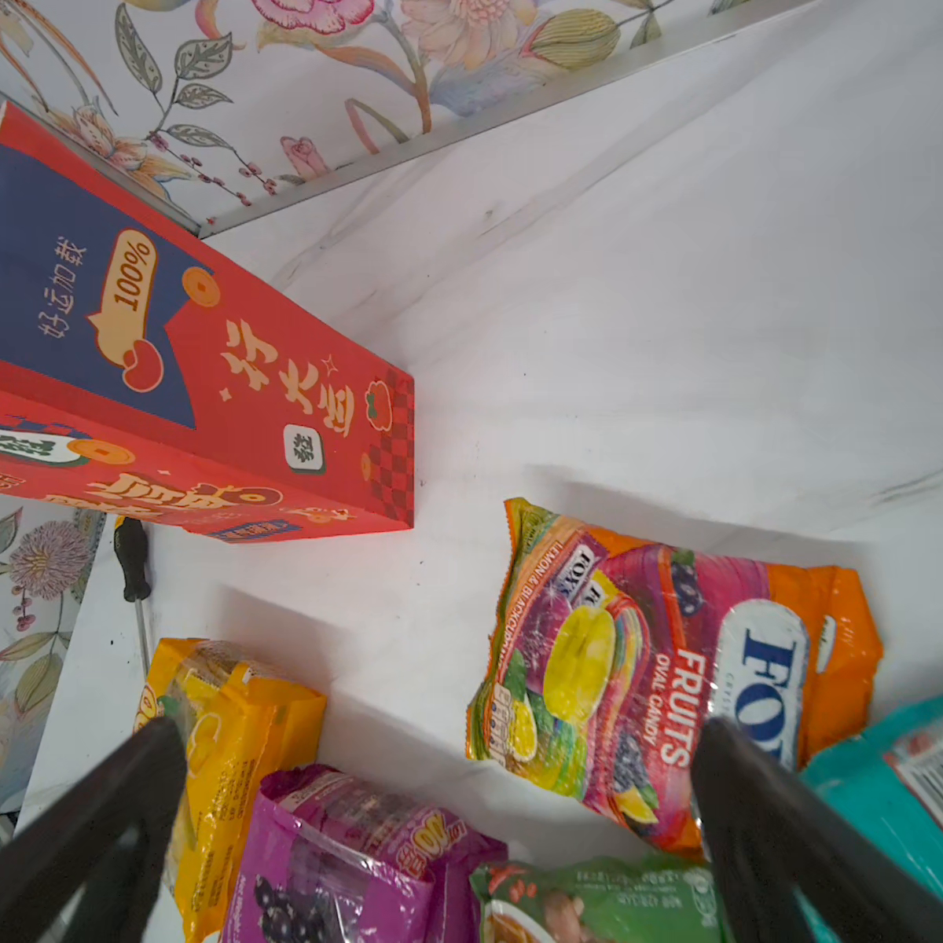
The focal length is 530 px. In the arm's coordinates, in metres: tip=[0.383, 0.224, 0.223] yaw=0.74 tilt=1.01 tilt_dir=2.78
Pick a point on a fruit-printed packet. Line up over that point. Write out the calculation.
Fruit-printed packet: pixel (643, 636)
Spot straight below the gripper: (663, 703)
Offset right in the picture ≈ -0.004 m
Offset up in the picture ≈ 0.025 m
Picture right, in the arm's axes = (cos(yaw), sin(yaw)) = (cos(0.74), sin(0.74)) = (0.738, 0.674)
Picture up, in the arm's axes = (-sin(yaw), cos(yaw)) = (-0.674, 0.738)
Move = offset right * picture right + offset up * picture up = -0.004 * (0.738, 0.674) + 0.025 * (-0.674, 0.738) = (-0.020, 0.016) m
New position = tip + move = (0.383, 0.224) + (-0.020, 0.016) = (0.363, 0.240) m
Length of the move = sqrt((-0.020)^2 + 0.016^2) = 0.026 m
Already lined up (within 0.02 m)? 0.026 >= 0.02, so no
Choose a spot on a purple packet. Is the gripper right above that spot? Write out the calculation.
Purple packet: pixel (361, 862)
Spot straight below the gripper: (663, 703)
Offset right in the picture ≈ -0.149 m
Offset up in the picture ≈ -0.068 m
Picture right, in the arm's axes = (cos(yaw), sin(yaw)) = (cos(0.74), sin(0.74)) = (0.738, 0.674)
Picture up, in the arm's axes = (-sin(yaw), cos(yaw)) = (-0.674, 0.738)
Move = offset right * picture right + offset up * picture up = -0.149 * (0.738, 0.674) + (-0.068) * (-0.674, 0.738) = (-0.064, -0.151) m
New position = tip + move = (0.383, 0.224) + (-0.064, -0.151) = (0.319, 0.073) m
Length of the move = sqrt((-0.064)^2 + (-0.151)^2) = 0.164 m
Lined up (within 0.02 m)? 0.164 >= 0.02, so no
